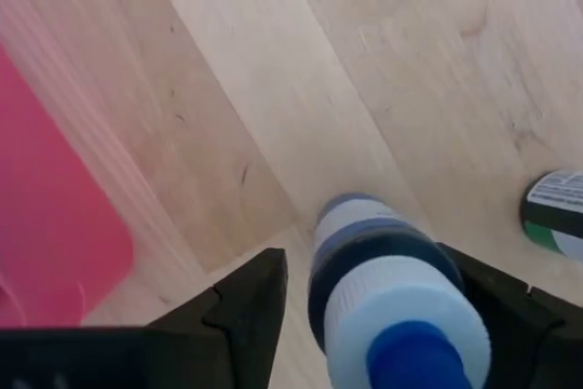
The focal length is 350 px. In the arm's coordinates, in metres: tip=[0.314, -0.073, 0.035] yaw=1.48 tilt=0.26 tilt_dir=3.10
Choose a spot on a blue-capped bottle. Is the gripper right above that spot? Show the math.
Blue-capped bottle: pixel (393, 303)
Spot straight below the gripper: (358, 255)
Error right in the image ≈ 0.001 m
Error up in the image ≈ 0.006 m (measured in the arm's xy plane; from this camera angle, the point appears below the landing spot)
Image right, in the arm's axes = (cos(yaw), sin(yaw)) = (cos(1.48), sin(1.48)) = (0.091, 0.996)
Image up, in the arm's axes = (-sin(yaw), cos(yaw)) = (-0.996, 0.091)
Move = error right · image right + error up · image up = 0.001 · (0.091, 0.996) + 0.006 · (-0.996, 0.091) = (-0.006, 0.002) m
New position = tip + move = (0.314, -0.073) + (-0.006, 0.002) = (0.308, -0.071) m
Length of the move = √((-0.006)² + 0.002²) = 0.006 m
Lined up (within 0.02 m)? 0.006 < 0.02, so yes
